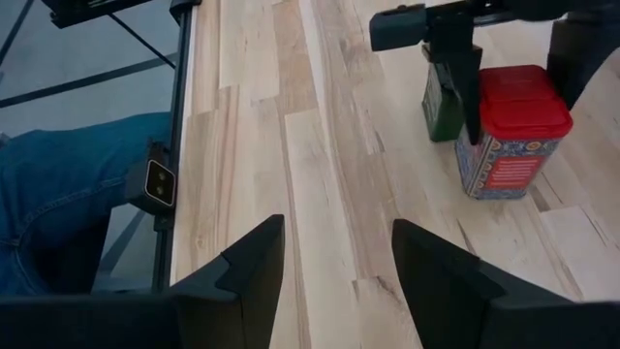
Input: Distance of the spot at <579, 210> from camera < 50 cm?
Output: yes
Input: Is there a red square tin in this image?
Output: yes
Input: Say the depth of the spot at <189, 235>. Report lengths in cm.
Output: 34.3 cm
